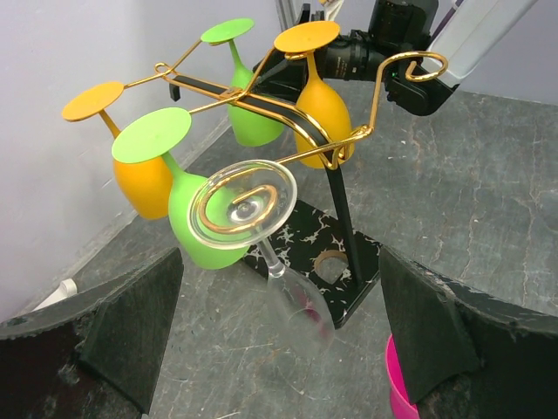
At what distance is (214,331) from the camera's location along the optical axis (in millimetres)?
485

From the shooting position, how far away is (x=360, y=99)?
2.465 feet

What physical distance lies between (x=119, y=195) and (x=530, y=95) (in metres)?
0.826

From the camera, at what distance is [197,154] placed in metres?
0.753

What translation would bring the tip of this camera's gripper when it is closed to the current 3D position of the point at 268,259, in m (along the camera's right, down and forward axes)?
(-0.010, 0.018, 0.105)

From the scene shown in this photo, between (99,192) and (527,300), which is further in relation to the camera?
(99,192)

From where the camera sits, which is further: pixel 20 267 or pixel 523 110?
pixel 523 110

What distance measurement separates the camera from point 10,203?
20.02 inches

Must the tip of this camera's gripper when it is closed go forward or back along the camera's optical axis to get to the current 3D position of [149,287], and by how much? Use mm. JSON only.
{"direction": "back", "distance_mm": 37}

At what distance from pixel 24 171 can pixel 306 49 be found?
0.456 m

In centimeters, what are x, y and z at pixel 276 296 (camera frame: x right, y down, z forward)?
(-0.6, 7.2, 28.3)

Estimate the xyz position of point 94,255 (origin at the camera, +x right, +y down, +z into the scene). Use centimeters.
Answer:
(-35.7, 8.7, 63.6)

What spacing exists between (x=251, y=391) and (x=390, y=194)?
1.190 feet

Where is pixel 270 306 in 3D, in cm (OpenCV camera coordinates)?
(-1.2, 8.7, 30.1)

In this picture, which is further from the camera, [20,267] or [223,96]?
[20,267]

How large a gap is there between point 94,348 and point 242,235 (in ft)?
0.399

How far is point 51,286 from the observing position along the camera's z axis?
59.6 centimetres

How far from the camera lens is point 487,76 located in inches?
27.00

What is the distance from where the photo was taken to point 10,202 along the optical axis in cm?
50.9

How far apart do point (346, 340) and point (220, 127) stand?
55.1 centimetres

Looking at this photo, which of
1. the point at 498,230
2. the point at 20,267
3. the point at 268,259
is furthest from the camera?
the point at 20,267

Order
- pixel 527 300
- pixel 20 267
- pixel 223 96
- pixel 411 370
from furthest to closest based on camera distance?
1. pixel 20 267
2. pixel 527 300
3. pixel 223 96
4. pixel 411 370

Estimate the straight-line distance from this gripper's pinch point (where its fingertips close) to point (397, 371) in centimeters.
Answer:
17.4

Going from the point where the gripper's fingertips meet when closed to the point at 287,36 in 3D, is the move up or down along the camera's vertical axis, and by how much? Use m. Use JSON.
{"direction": "up", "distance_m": 0.217}

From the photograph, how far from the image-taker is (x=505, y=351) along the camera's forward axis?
6.4 centimetres

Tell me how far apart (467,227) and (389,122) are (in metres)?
0.278

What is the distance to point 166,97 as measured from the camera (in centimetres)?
65.9
